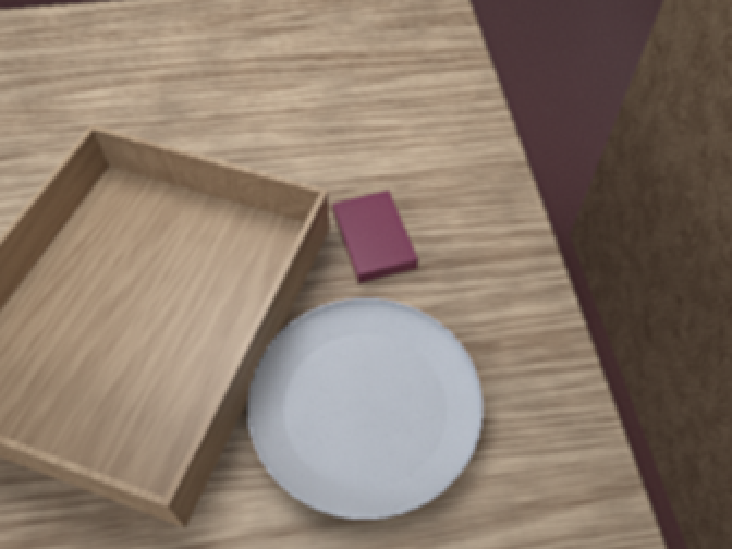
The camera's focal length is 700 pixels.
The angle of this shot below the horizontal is 57°.
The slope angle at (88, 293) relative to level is 0°.
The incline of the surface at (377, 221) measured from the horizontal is 0°.
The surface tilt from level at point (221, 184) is 90°.
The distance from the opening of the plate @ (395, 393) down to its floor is 1.7 cm.
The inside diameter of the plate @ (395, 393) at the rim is 19.4 cm.
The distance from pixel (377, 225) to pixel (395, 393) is 17.3 cm.
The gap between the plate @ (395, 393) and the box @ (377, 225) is 2.7 cm.
